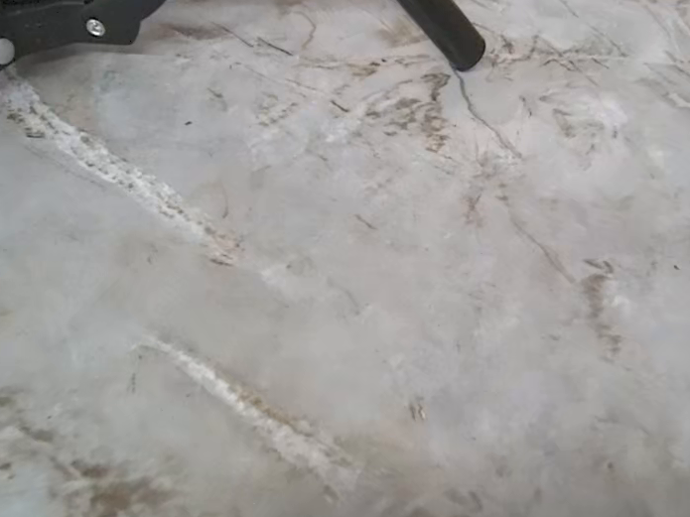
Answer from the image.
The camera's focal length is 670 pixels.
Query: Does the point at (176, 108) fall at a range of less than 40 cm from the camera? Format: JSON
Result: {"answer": true}
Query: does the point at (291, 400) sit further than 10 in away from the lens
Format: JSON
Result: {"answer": false}
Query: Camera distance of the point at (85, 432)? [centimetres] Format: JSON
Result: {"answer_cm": 17.7}
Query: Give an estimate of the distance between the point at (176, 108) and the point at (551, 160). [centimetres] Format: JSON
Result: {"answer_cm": 13.4}
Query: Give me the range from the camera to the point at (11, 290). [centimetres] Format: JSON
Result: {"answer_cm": 20.3}
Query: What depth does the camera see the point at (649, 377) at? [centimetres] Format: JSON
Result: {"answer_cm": 18.2}
